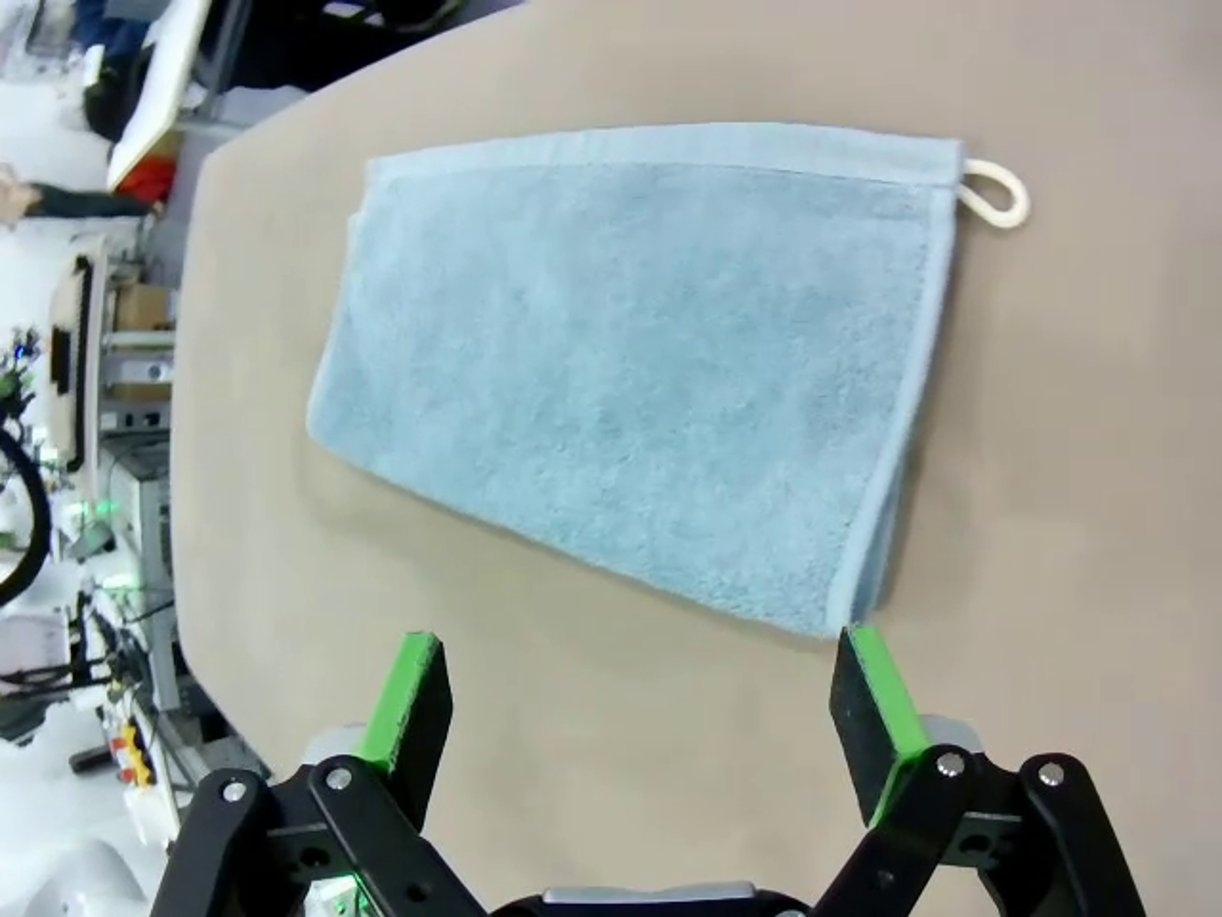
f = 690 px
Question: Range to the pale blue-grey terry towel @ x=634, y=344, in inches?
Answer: 10.8 inches

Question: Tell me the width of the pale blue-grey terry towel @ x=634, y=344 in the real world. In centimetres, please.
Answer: 18.4 centimetres

